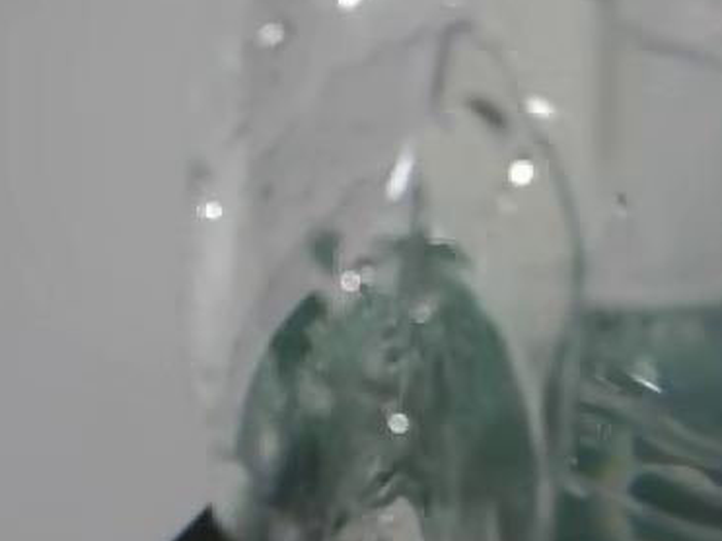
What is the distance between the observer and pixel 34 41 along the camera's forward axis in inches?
17.07

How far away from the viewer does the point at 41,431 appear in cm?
39.4

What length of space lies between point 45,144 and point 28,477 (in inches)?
5.38

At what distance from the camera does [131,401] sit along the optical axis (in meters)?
0.396

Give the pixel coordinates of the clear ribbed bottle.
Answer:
[553, 288]

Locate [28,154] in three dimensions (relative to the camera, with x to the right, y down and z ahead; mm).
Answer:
(-139, -49, 420)

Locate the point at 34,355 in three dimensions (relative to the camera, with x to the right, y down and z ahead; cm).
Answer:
(-12.9, 3.3, 40.1)

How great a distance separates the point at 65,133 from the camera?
16.64 inches

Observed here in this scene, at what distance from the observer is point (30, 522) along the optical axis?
0.387m

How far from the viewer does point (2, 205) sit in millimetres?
414

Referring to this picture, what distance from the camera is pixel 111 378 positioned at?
15.68 inches

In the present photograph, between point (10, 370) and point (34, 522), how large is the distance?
0.196ft

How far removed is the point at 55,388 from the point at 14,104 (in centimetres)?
12.4

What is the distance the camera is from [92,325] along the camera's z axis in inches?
15.88
